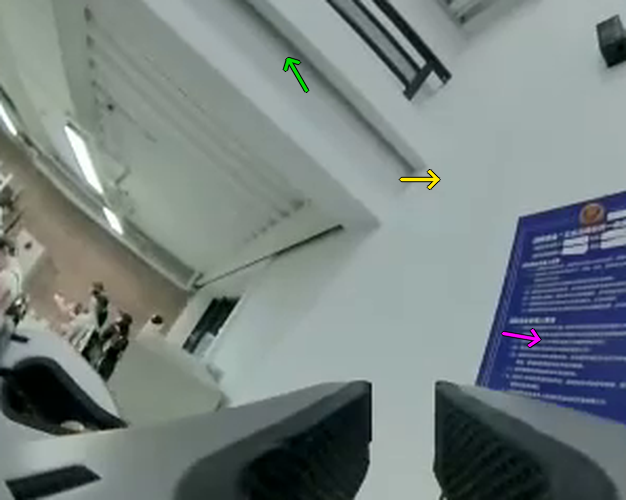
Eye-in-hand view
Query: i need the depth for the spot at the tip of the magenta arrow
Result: 37.1 cm
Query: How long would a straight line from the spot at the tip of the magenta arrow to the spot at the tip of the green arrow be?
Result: 118.1 cm
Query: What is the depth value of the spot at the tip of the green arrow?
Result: 109.0 cm
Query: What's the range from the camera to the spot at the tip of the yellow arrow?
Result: 100.2 cm
